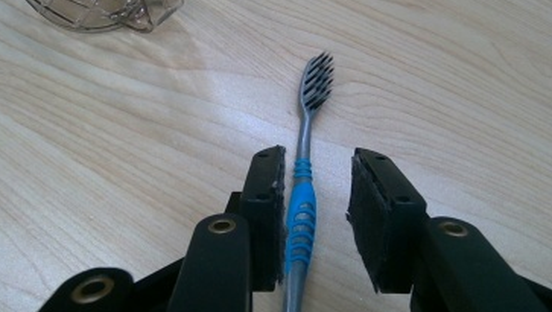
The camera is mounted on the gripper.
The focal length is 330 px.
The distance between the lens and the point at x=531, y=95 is 7.0 inches.
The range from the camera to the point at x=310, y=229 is 5.4 inches.
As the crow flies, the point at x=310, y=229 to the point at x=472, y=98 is 4.6 inches.
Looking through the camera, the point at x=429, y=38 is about 7.4 inches away.
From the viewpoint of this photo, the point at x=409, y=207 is 2.8 inches away.
